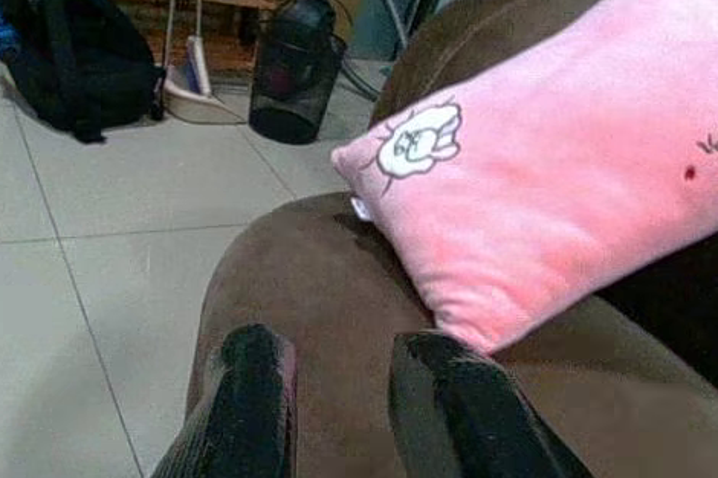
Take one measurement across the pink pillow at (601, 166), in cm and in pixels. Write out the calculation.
Real size ≈ 21.2 cm
Endpoints: (534, 47), (653, 259)
Size in the image = sqrt((653 - 534)^2 + (259 - 47)^2) = 243 px
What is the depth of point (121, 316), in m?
1.011
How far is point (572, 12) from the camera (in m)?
0.611
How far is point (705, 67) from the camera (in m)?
0.477
